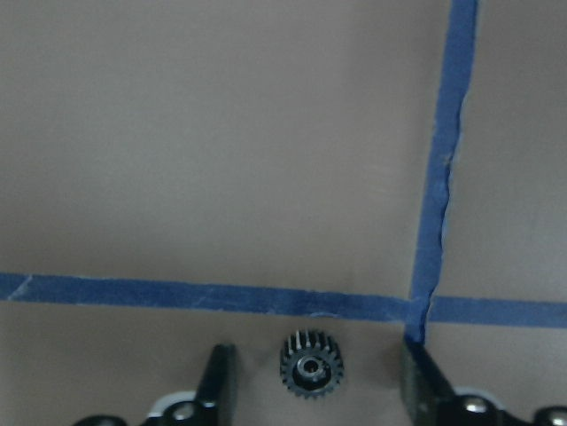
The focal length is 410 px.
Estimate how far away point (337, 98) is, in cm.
13.4
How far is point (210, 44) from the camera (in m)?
0.13
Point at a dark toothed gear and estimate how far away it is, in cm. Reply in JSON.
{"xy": [312, 368], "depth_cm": 14.7}
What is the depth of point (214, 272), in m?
0.14
